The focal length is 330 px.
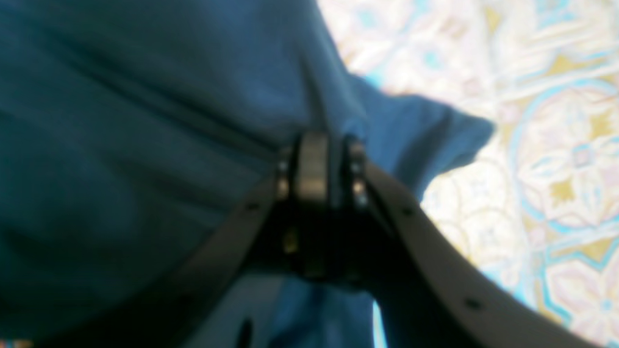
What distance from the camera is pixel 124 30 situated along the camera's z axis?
0.153 meters

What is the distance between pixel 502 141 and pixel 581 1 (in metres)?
0.092

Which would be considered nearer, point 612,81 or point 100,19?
point 100,19

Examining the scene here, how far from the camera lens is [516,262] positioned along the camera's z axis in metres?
0.181

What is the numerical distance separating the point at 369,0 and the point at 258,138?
9.6cm

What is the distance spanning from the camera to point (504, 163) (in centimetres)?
18.0

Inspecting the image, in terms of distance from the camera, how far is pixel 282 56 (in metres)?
0.155

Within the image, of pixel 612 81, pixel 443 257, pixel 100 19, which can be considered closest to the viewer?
pixel 443 257

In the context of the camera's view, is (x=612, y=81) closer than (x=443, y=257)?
No

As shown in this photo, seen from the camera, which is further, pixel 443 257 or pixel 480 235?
pixel 480 235

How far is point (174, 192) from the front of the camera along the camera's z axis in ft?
0.514

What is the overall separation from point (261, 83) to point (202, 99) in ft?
0.089

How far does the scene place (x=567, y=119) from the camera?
0.181 meters

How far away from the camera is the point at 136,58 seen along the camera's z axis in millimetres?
153

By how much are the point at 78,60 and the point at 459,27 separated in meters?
0.188

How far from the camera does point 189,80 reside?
6.03 inches

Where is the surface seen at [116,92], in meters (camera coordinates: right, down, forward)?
(-0.086, -0.036, 0.154)

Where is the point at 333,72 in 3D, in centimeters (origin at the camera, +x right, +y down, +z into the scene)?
(1.2, -4.7, 15.4)

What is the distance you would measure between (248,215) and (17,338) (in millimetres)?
157

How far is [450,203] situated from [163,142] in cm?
14.8

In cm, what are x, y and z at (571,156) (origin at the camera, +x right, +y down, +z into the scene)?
(14.9, -1.0, 18.1)

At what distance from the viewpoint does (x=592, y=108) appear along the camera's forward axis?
18.1cm

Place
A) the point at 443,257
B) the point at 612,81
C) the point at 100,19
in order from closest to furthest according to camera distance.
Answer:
the point at 443,257, the point at 100,19, the point at 612,81
